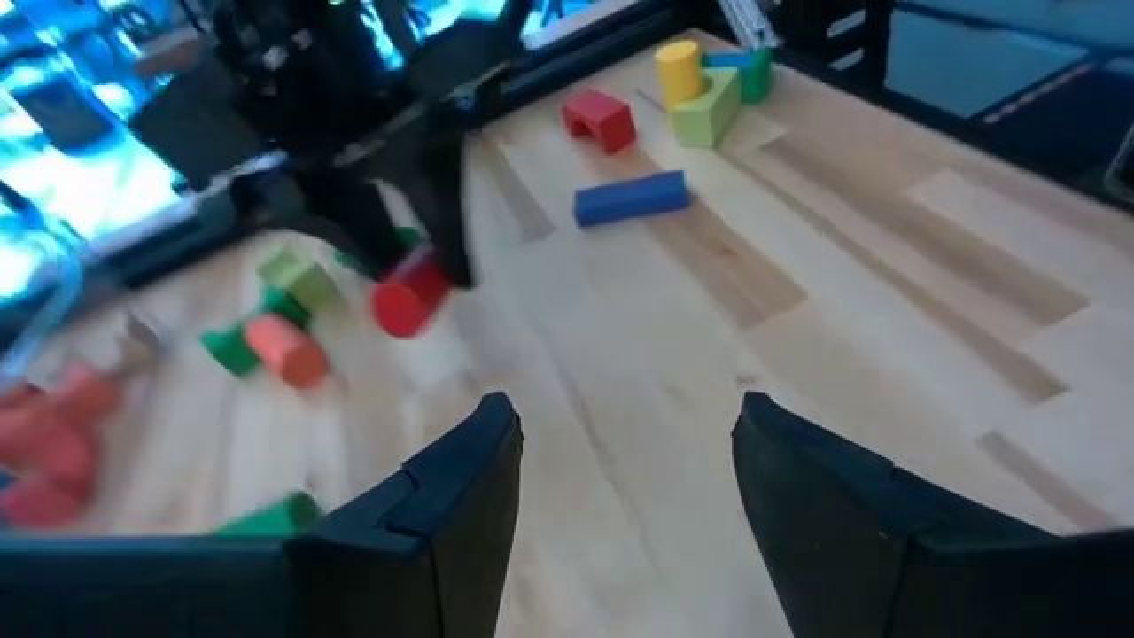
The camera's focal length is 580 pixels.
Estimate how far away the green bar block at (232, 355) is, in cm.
37.9
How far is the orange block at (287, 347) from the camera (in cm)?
34.8
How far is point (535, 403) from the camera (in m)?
0.30
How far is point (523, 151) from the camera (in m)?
0.49
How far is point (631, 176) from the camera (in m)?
0.42
